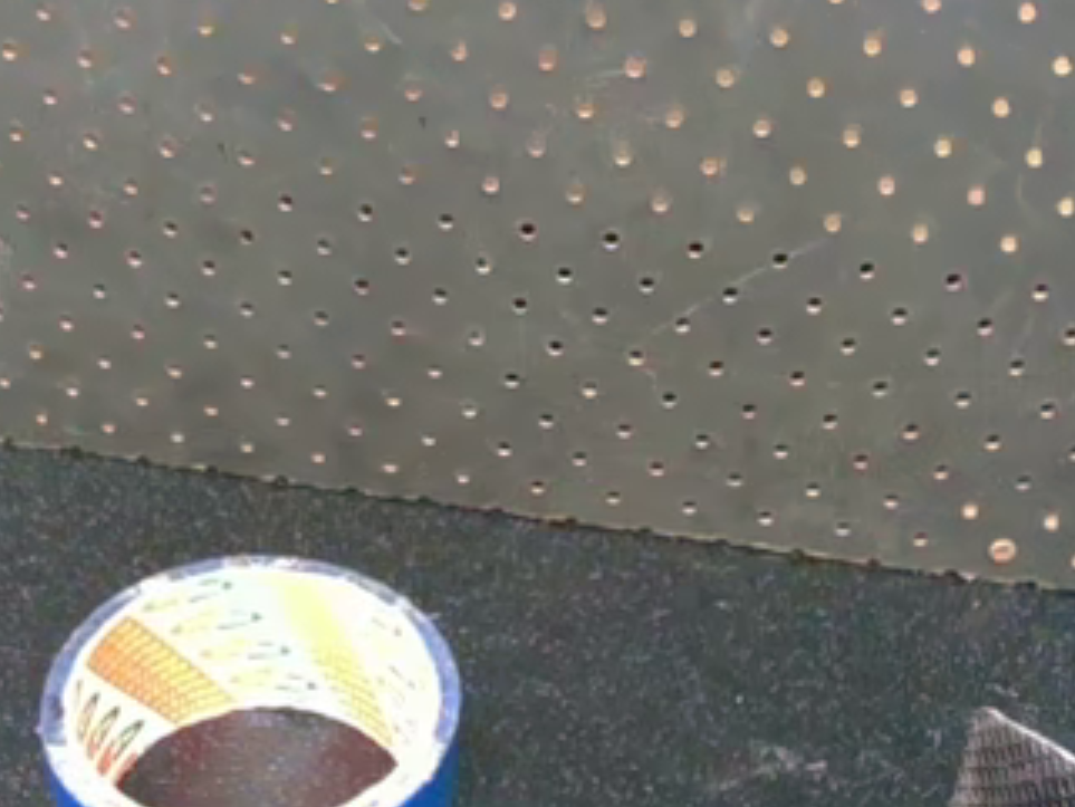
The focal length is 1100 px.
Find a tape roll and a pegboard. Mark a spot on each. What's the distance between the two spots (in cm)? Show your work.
Tape roll: at (252, 674), depth ~ 29.3 cm
Pegboard: at (842, 179), depth ~ 32.0 cm
Offset in the image plane ~ 21.7 cm
Depth offset = 32.0 - 29.3 = 2.7 cm
Total distance = sqrt(offset in the image plane**2 + depth offset**2) = sqrt(21.7**2 + 2.7**2) = 21.9 cm
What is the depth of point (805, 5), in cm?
30.1
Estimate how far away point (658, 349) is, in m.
0.352
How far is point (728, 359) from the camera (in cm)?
34.9
